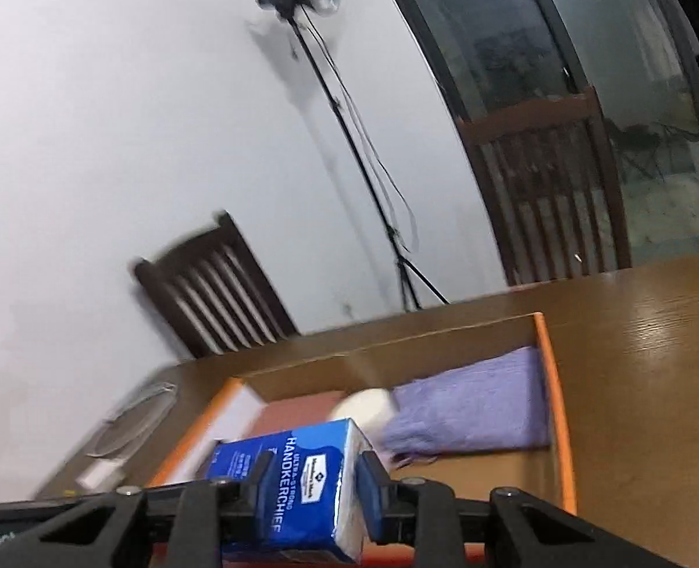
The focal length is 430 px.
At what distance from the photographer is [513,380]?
0.328 m

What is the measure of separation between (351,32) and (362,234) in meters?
0.931

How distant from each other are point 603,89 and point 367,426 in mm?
1978

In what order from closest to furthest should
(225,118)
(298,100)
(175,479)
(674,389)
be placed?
(674,389)
(175,479)
(225,118)
(298,100)

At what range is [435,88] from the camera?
1653 millimetres

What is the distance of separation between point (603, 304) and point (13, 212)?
97.6 centimetres

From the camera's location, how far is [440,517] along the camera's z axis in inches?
3.05

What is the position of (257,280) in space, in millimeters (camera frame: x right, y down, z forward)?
(-256, -13, 1204)

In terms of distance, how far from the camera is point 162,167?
1.049 m

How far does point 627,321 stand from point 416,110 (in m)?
1.524

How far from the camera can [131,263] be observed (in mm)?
896

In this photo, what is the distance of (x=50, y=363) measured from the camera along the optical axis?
0.661 m

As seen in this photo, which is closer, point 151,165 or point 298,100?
point 151,165

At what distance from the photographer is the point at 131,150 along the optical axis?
0.966 meters

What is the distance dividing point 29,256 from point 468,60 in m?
1.740

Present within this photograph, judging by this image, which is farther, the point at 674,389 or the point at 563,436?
the point at 674,389

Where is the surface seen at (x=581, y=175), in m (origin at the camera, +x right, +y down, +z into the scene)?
(0.667, -0.337, 1.099)

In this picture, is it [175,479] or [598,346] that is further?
[598,346]

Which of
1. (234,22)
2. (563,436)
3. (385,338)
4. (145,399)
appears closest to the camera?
(563,436)

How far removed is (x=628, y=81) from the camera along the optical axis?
1.475 meters

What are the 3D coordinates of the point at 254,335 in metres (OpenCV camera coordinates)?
(-0.252, 0.135, 1.122)

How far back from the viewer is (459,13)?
5.128 ft

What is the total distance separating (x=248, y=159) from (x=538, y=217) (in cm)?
94.1
